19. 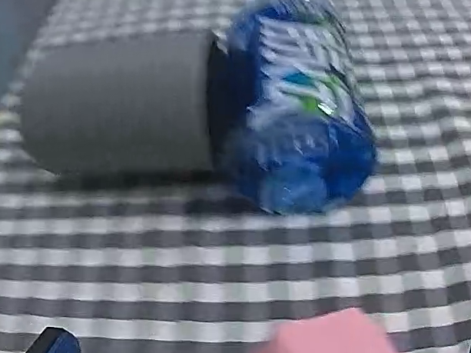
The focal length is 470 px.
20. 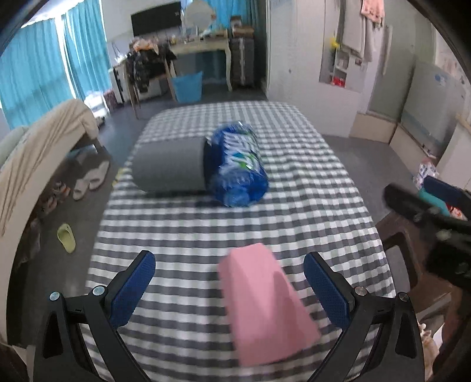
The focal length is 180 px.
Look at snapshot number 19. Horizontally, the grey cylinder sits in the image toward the left.
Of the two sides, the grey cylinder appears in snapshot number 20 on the left.
